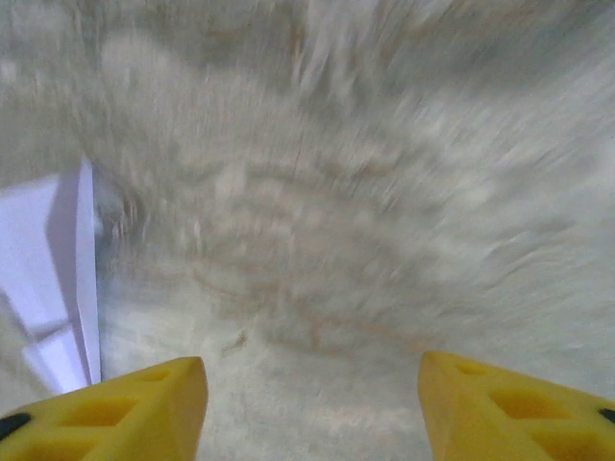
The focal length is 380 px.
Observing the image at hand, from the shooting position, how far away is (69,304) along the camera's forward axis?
0.875ft

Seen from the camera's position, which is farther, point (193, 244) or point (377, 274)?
point (193, 244)

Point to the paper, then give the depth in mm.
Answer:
[53,259], 267 mm

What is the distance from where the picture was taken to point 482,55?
0.480 ft

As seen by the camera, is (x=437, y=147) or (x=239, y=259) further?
(x=239, y=259)

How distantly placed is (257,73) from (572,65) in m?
0.140

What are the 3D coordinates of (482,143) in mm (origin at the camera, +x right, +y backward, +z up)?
(69, -148, 35)

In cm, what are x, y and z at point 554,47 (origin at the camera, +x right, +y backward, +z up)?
(8.9, -13.5, 6.7)

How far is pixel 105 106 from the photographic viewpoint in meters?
0.262

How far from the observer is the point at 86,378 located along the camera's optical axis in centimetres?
26.6

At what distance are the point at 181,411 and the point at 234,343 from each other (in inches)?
5.44

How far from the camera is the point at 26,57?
310 millimetres

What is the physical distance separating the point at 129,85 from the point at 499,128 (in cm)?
22.7

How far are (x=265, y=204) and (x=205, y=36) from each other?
106 mm

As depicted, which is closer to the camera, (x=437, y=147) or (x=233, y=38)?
(x=437, y=147)

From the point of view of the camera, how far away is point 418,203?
161 mm

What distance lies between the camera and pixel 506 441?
56 mm

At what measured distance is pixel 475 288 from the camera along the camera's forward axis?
151 mm
